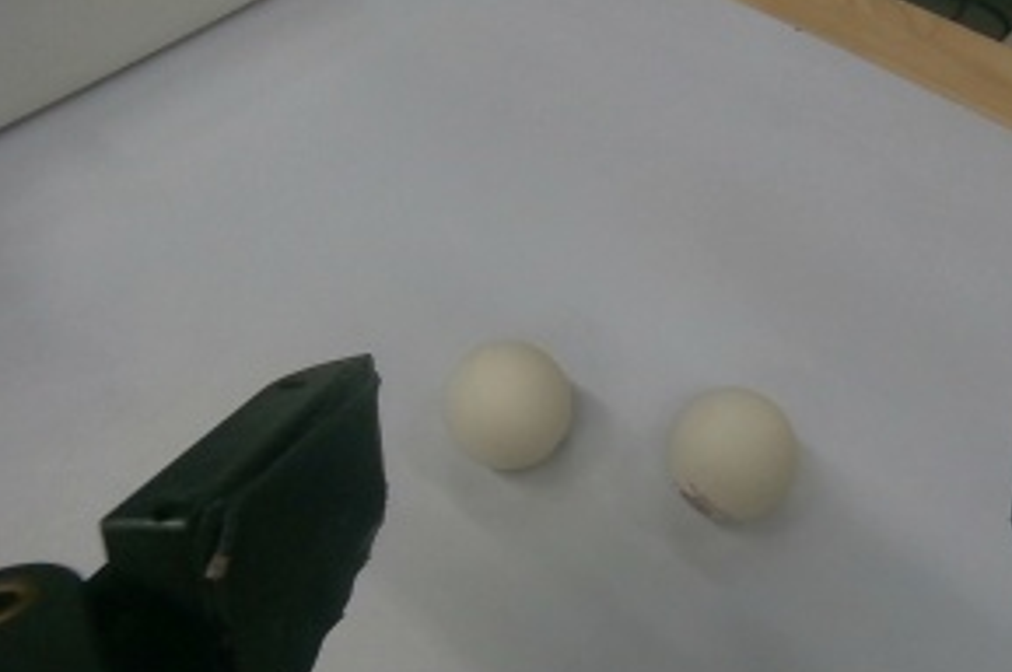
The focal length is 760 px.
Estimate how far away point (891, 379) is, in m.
0.274
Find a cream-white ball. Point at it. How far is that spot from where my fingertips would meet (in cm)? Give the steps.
Where the fingertips would meet: at (682, 400), depth ≈ 11.2 cm
Cream-white ball: at (506, 407), depth ≈ 22.1 cm
Ahead = object depth - fingertip depth = 22.1 - 11.2 = 10.9 cm
Right of the fingertips ≈ -4.2 cm
Down from the fingertips ≈ 0.8 cm
Total distance = sqrt(ahead^2 + right^2 + down^2) = sqrt(10.9^2 + (-4.2)^2 + 0.8^2) = 11.7 cm
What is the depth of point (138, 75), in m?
0.350
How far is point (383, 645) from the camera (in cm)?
21.6
